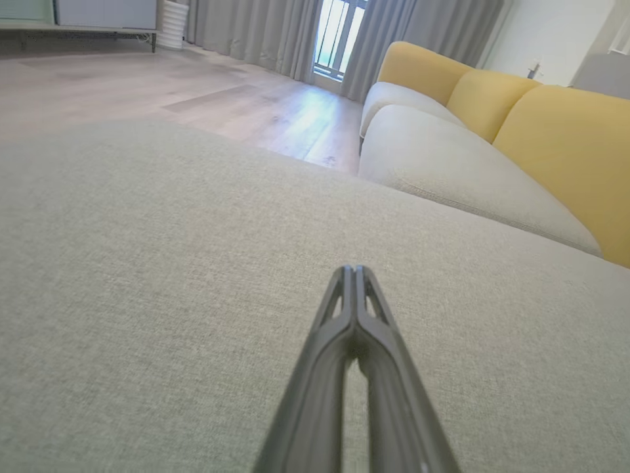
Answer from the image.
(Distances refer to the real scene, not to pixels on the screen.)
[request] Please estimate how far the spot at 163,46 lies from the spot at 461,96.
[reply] My estimate is 249.7 cm.
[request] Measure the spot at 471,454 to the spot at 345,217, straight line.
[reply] roughly 22.6 cm
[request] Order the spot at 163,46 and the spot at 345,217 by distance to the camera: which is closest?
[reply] The spot at 345,217, by the look of it.
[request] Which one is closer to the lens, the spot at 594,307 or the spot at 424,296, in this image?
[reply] The spot at 424,296 is in front.
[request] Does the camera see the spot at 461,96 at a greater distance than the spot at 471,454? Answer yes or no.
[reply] Yes
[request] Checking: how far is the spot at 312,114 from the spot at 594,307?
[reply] About 230.5 cm.
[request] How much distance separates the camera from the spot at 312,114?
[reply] Close to 237.1 cm.
